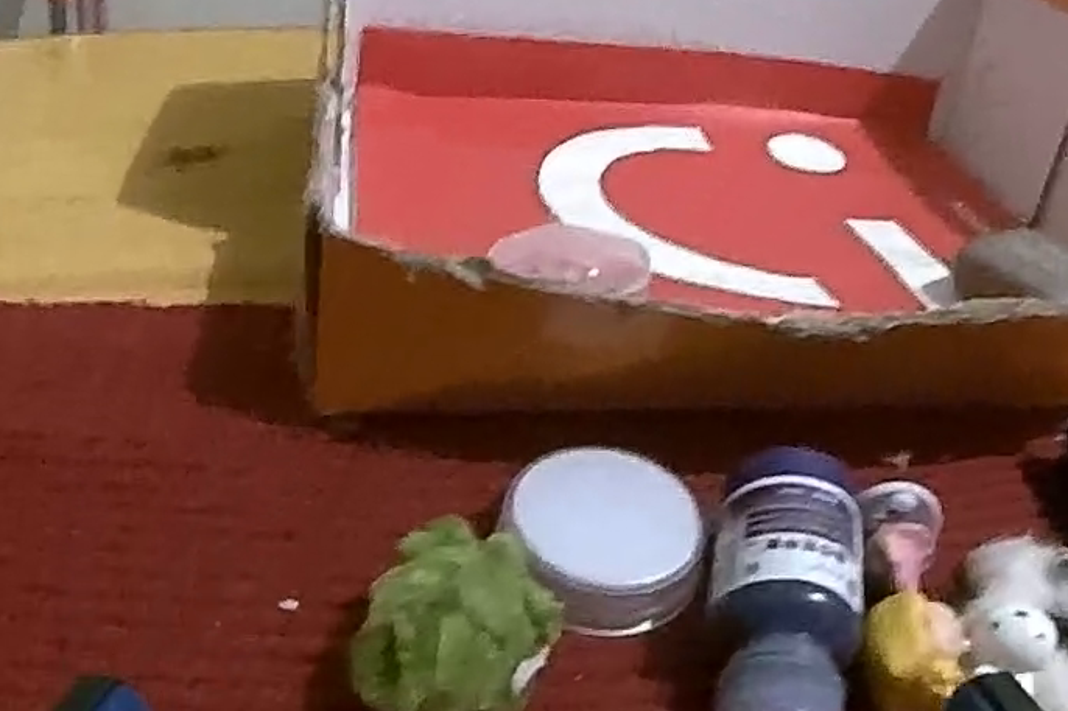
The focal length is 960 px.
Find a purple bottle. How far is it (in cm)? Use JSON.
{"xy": [783, 607], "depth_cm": 15.5}
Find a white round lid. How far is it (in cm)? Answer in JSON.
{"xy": [604, 559], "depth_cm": 17.5}
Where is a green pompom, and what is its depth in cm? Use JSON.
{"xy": [455, 654], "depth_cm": 14.3}
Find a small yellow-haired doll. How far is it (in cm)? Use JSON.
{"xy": [909, 654], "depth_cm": 15.7}
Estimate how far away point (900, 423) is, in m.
0.237
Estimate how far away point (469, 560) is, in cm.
15.5
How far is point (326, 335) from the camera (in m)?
0.196
